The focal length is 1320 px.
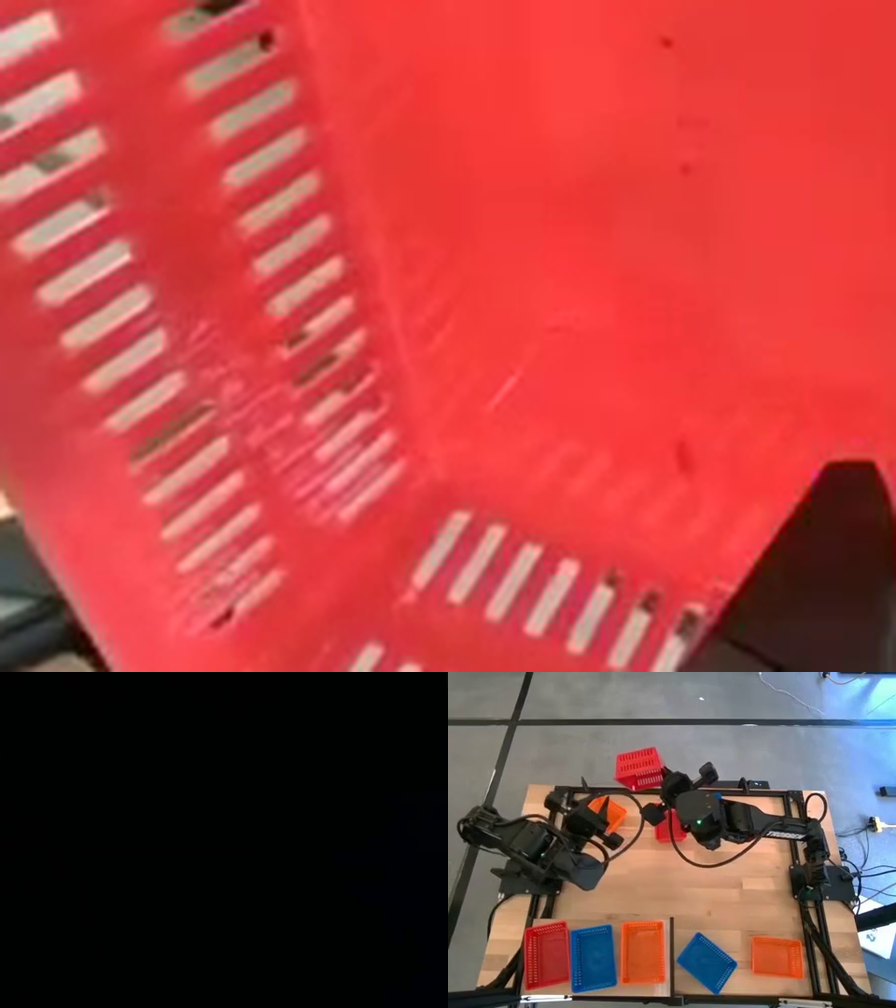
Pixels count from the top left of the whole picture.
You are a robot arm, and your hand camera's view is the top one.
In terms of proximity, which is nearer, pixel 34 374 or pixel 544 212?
pixel 34 374

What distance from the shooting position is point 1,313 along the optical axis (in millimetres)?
160

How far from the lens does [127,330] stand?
17.5 cm

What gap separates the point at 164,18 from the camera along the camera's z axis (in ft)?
0.547

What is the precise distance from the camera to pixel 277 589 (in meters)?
0.203

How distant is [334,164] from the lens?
0.629 feet

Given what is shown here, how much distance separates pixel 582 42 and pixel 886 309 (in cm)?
5.4

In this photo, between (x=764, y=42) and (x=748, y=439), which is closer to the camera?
(x=764, y=42)

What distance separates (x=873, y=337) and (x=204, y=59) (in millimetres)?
94

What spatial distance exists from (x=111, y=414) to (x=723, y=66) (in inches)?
3.49

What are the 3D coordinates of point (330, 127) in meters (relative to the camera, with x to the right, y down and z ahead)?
(-0.015, -0.029, 0.189)

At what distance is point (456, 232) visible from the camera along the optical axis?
0.656 feet

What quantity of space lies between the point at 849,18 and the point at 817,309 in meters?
0.043

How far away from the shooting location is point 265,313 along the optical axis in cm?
19.1

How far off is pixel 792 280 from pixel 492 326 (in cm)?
5.1

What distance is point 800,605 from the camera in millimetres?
77

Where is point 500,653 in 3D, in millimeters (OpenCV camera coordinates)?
(9, 47, 196)

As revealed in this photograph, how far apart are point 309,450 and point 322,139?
0.047 meters

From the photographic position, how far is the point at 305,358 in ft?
0.649

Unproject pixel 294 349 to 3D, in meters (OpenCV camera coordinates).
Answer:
(-0.021, 0.002, 0.196)
